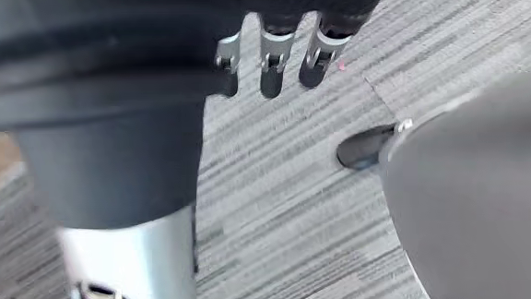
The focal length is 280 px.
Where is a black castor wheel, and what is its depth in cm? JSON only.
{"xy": [358, 151], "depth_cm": 53.9}
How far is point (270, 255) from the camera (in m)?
0.564
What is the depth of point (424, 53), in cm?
54.8
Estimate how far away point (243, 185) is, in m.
0.597
